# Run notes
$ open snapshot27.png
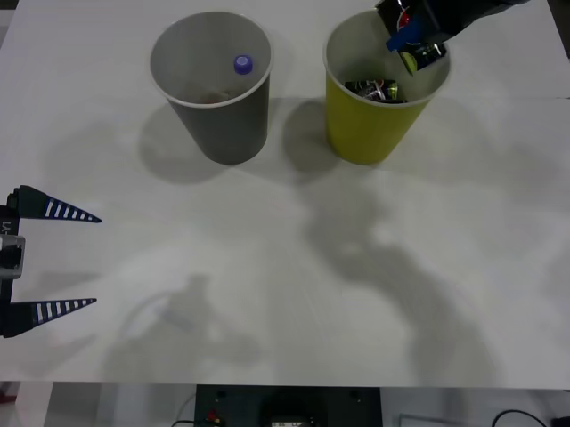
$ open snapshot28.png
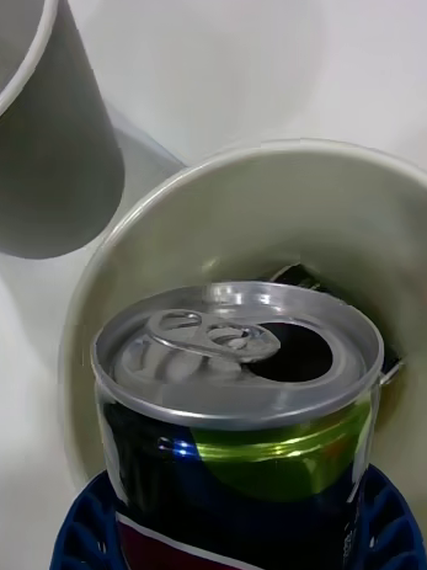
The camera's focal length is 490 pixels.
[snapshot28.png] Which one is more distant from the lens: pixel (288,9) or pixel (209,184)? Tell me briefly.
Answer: Pixel (288,9), it's more distant.
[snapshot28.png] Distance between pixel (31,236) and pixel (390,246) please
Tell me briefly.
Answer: That's roughly 0.270m.
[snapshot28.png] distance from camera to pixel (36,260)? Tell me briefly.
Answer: Its depth is about 0.455m.
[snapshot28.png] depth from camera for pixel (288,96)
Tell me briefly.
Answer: It's roughly 0.472m from the lens.
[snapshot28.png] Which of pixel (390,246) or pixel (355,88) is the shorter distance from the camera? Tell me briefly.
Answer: I'd say pixel (390,246).
